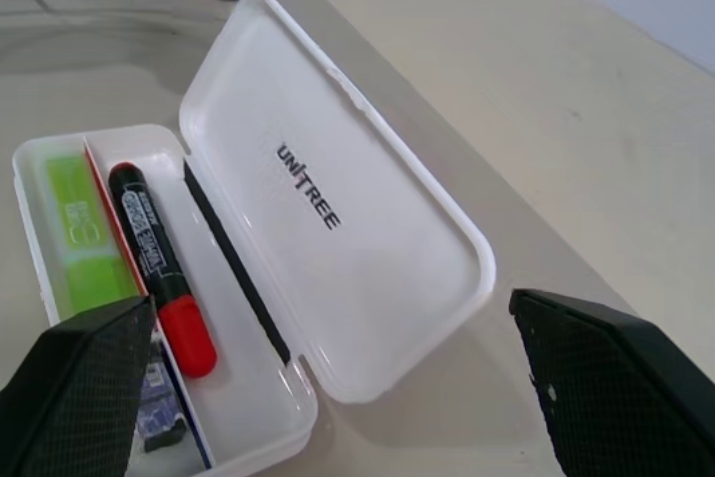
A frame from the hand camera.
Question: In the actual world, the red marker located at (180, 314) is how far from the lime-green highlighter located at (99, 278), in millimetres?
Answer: 44 millimetres

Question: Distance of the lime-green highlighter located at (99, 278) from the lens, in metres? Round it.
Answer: 0.24 metres

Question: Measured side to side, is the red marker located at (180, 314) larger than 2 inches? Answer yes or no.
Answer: no

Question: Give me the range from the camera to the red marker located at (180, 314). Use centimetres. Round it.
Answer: 23 centimetres

